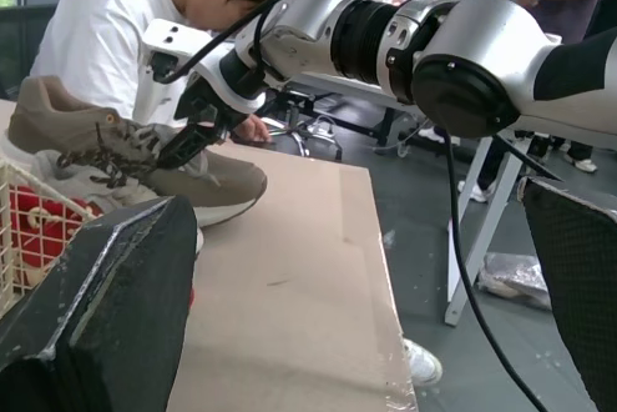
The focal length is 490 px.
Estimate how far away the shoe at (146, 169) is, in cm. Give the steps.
Actual size ≈ 22.7 cm
Endpoints: (14, 111), (242, 211)
Size in the image = √((242 − 14)² + (211 − 111)²) = 249 px
Depth = focal length × actual size ÷ size in the image = 490 × 22.7 ÷ 249 = 44.7 cm
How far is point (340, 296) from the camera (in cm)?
41.7
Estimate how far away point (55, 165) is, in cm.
41.0
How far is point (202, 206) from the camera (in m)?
0.438
